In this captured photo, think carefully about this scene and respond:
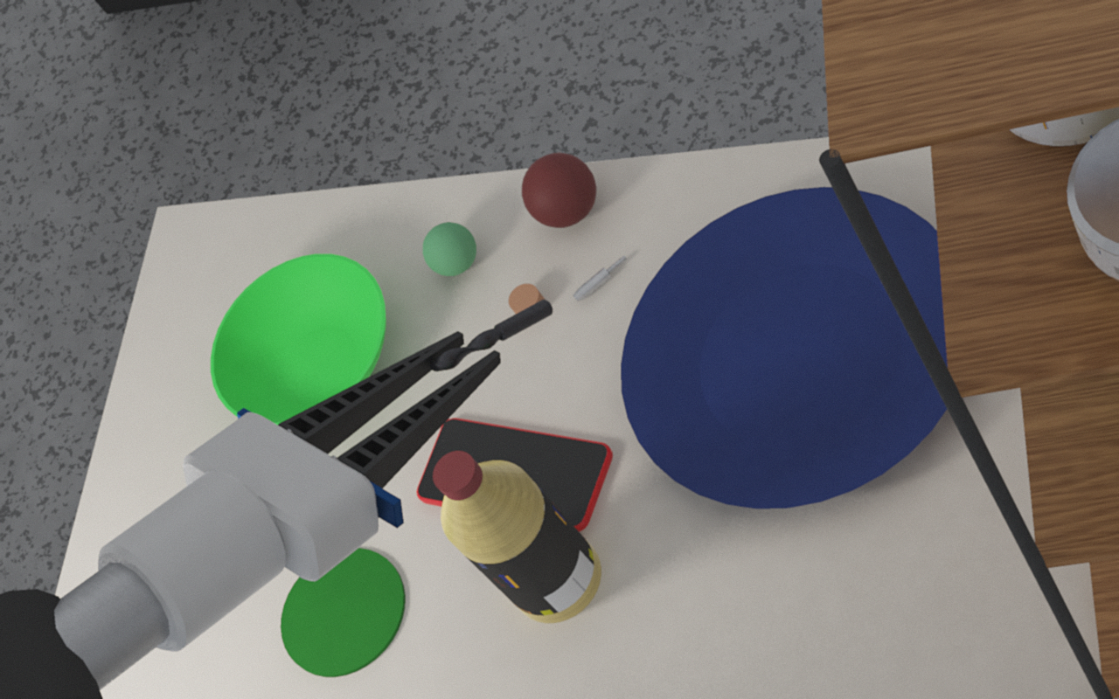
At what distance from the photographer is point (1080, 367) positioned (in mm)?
1023

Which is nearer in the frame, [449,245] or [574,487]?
[574,487]

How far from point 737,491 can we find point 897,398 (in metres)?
0.129

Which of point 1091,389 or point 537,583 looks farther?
point 537,583

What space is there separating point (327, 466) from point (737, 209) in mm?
592

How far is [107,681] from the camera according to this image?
106.2cm

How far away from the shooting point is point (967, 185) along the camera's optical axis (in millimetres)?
1095

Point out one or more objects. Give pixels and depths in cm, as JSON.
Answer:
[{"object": "bottle", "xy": [517, 536], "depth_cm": 145.1}, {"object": "ball", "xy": [449, 249], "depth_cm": 170.8}]

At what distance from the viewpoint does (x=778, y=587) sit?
4.918ft

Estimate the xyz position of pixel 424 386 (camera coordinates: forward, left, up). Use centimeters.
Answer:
(170.0, 10.5, -2.9)

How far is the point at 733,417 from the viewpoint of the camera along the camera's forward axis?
157.4 cm

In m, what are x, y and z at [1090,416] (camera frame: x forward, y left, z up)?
(1.237, -0.300, -0.038)

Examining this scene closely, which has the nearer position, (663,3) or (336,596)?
(336,596)

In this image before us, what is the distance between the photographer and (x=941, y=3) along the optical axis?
89.5 cm

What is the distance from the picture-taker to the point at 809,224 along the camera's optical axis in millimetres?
1618

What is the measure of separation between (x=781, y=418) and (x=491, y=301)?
0.277 m

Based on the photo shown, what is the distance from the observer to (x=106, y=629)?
1.054 meters

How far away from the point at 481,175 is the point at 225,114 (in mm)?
1341
